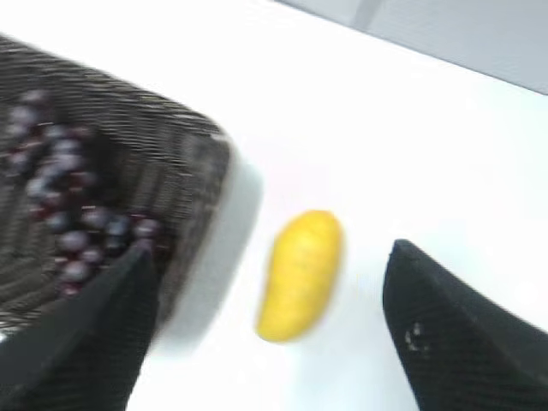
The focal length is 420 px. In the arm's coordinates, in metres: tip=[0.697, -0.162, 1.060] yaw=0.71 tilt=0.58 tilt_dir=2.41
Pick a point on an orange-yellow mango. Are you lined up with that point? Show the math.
Orange-yellow mango: at (301, 272)
Where the gripper would land: (291, 260)
Error right in the picture ~ 0.009 m
Error up in the picture ~ -0.009 m
Picture right, in the arm's axes = (cos(yaw), sin(yaw)) = (cos(0.71), sin(0.71)) = (0.758, 0.652)
Picture up, in the arm's axes = (-sin(yaw), cos(yaw)) = (-0.652, 0.758)
Move = error right * picture right + error up * picture up = 0.009 * (0.758, 0.652) + (-0.009) * (-0.652, 0.758) = (0.013, -0.001) m
Target = tip + move = (0.697, -0.162) + (0.013, -0.001) = (0.710, -0.163) m
Distance to move = sqrt(0.013**2 + (-0.001)**2) = 0.013 m
Lined up (within 0.02 m)? 0.013 < 0.02, so yes
